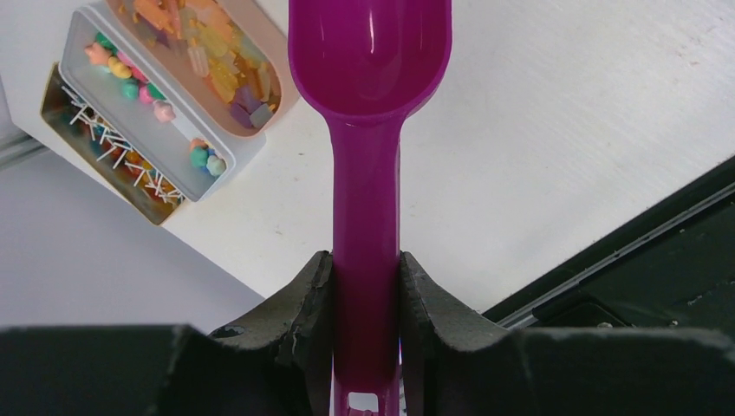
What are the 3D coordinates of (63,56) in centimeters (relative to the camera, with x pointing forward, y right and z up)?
(36.3, -30.1, 15.2)

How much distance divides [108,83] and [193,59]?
0.429 feet

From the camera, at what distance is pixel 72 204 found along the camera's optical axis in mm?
590

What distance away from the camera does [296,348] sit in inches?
2.56

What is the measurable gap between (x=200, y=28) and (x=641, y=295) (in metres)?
0.48

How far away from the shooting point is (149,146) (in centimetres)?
41.2

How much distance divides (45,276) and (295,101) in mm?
470

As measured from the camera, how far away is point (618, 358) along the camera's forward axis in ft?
0.10

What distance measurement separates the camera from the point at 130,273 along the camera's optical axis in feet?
1.90

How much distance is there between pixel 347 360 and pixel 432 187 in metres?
0.26

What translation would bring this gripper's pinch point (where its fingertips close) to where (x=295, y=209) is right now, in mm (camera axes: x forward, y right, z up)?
(306, -92, 23)

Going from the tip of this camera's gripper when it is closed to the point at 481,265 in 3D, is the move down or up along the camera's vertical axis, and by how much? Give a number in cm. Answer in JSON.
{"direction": "down", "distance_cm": 3.8}

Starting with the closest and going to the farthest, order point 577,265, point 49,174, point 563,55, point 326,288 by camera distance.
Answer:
point 326,288
point 563,55
point 577,265
point 49,174

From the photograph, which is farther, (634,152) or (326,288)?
(634,152)

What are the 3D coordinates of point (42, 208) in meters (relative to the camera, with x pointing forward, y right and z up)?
(0.569, -0.505, 0.007)

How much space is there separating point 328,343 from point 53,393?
0.08 metres

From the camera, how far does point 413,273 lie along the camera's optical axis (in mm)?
113

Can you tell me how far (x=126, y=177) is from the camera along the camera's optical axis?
1.654 feet

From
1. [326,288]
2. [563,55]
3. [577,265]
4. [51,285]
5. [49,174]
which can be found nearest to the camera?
[326,288]

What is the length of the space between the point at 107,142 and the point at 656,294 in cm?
64.7

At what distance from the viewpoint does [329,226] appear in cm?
45.0

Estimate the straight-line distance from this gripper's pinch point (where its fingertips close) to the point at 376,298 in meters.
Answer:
0.03

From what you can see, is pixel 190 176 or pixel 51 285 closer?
pixel 190 176

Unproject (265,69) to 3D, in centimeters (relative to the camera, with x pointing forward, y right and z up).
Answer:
(32.8, -9.3, 12.5)

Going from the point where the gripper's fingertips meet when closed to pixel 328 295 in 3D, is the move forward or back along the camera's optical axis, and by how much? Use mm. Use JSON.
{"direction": "back", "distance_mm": 45}

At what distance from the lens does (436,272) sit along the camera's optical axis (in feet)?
1.41

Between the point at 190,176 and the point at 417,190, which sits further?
the point at 190,176
